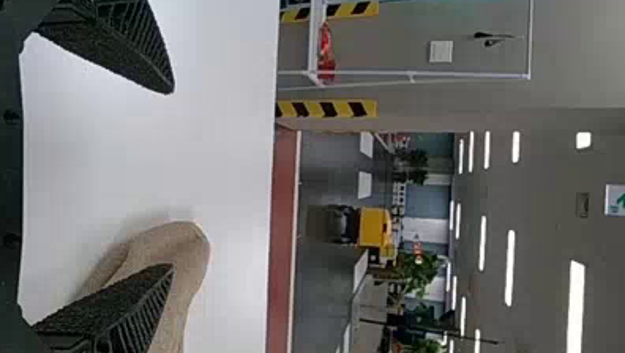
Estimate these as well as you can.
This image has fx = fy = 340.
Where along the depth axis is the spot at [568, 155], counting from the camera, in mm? 3847
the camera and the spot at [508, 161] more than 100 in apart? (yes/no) Yes
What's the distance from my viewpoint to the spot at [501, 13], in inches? 75.5
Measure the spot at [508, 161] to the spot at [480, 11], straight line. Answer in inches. 204.0
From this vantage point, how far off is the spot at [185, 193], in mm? 384
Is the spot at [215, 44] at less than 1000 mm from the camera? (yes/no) Yes
